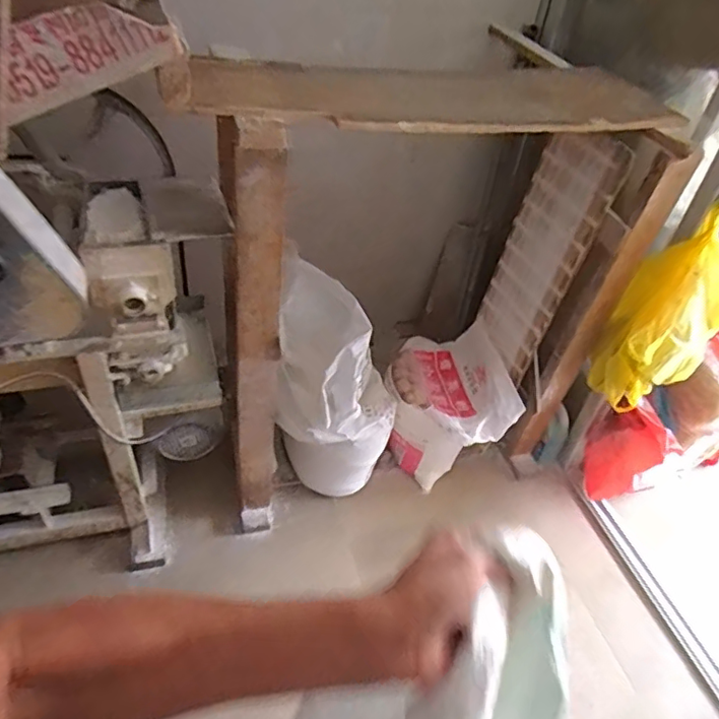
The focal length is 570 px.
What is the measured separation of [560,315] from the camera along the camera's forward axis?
1.507 m

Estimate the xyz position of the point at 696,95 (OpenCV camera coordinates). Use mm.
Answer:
(802, -628, 1365)

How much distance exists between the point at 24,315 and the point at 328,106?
2.547 ft

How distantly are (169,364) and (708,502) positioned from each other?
1.779 metres

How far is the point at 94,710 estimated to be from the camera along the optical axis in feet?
1.200

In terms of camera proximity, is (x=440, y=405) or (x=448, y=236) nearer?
(x=440, y=405)

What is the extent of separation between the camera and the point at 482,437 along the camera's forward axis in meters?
1.667

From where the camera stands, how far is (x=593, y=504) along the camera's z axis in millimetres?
1709

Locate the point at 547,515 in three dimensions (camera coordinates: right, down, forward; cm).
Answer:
(59.1, 48.9, 179.6)

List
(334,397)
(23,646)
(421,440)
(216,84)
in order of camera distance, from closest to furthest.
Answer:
(23,646)
(216,84)
(334,397)
(421,440)

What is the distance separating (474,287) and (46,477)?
149.7cm

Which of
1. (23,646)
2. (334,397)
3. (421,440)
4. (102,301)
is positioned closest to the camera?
(23,646)

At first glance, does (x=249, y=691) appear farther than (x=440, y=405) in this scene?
No

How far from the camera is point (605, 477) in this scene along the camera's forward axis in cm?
164.1

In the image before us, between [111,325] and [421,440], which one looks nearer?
[111,325]

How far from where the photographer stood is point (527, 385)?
1.648m

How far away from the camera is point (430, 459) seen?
175.6 cm

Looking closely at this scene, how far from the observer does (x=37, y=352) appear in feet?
3.632

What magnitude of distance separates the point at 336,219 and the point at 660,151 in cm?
93.2

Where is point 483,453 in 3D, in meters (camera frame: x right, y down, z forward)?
(0.412, 0.311, 1.897)

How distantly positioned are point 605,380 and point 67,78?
136.4 cm

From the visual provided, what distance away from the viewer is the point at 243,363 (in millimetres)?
1261

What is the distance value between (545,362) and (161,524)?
3.730 ft
